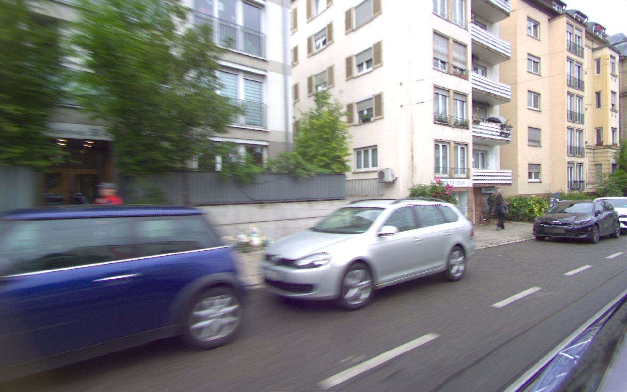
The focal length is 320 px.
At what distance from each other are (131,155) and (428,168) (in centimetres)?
1392

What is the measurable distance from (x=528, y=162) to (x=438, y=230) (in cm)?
2489

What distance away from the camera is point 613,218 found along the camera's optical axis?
11.6m

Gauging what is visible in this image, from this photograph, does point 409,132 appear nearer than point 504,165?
Yes

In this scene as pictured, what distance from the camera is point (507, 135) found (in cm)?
2121

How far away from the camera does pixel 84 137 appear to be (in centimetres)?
954

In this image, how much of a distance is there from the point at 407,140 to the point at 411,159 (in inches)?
38.8

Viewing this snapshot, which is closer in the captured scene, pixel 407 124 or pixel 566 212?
pixel 566 212

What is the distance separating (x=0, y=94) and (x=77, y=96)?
282 centimetres

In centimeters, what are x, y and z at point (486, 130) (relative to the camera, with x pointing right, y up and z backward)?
(1078, 365, -1976)

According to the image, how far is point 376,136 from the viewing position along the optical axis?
18.2 meters

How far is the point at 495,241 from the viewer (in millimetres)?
10982

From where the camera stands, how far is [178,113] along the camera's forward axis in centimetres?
677

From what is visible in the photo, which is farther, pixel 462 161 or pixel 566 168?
pixel 566 168

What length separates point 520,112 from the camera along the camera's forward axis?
973 inches

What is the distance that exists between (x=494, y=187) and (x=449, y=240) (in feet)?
61.3

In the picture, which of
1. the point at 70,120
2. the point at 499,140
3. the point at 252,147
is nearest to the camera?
the point at 70,120

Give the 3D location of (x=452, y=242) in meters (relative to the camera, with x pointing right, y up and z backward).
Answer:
(2.56, -0.86, -5.78)

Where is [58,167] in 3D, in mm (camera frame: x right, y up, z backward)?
(-8440, 789, -10905)

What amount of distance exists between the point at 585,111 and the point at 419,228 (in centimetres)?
3312

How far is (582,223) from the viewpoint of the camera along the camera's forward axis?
10808mm

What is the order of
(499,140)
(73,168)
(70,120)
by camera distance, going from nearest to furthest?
(70,120) < (73,168) < (499,140)

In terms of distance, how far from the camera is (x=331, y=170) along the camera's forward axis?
11221 mm
